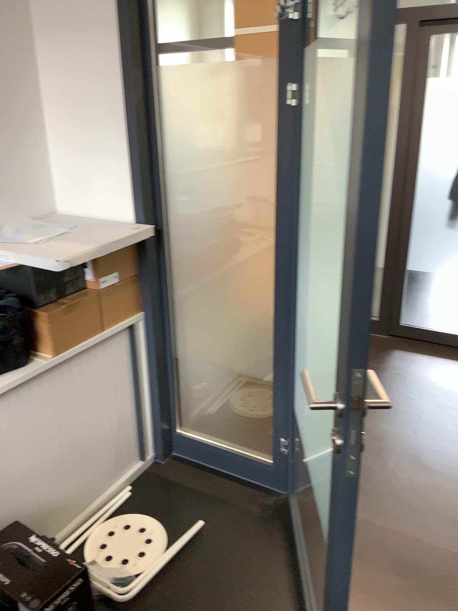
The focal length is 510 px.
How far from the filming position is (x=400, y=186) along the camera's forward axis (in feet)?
11.2

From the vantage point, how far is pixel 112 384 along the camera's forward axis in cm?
214

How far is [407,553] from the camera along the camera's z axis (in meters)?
1.91

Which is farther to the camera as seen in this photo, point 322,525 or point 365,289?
point 322,525

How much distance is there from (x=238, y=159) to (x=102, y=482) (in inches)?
57.5

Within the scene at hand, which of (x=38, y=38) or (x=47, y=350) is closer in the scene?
(x=47, y=350)

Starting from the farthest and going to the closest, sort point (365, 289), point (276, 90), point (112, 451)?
point (112, 451), point (276, 90), point (365, 289)

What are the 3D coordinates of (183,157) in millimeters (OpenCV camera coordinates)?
(-175, -558, 2006)

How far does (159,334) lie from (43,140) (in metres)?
0.97

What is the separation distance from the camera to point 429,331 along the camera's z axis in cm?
354

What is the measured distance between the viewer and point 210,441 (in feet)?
7.87

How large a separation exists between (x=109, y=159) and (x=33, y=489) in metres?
1.29

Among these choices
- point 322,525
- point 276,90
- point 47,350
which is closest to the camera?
point 276,90

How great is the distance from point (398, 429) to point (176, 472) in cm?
116

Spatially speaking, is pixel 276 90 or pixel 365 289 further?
pixel 276 90

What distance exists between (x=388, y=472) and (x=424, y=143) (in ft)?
6.82

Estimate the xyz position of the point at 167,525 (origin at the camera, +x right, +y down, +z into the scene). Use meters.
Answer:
(-0.25, 0.92, 2.06)

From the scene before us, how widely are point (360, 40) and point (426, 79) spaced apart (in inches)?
107

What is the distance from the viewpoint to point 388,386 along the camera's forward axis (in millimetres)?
3020

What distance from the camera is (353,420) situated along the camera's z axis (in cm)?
101

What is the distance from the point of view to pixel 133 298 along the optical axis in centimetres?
215

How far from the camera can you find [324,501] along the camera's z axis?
5.01ft

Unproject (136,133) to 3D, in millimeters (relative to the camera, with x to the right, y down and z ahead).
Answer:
(-358, -642, 1973)
